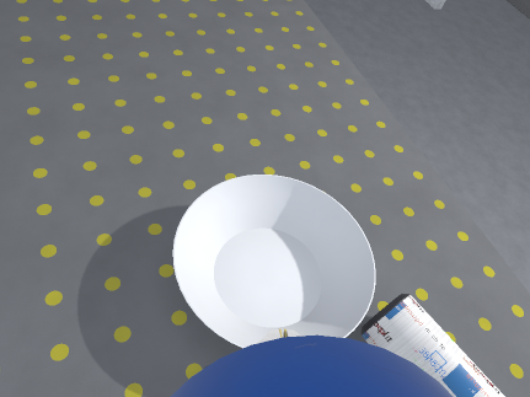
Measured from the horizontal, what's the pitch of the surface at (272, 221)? ~45°
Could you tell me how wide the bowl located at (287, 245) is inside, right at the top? ~16.6 cm
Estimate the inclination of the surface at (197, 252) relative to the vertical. ~43°
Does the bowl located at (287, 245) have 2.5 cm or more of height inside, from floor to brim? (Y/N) Y
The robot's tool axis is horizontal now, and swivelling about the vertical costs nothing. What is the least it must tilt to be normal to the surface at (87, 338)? ~90°
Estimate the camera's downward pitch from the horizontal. ~51°
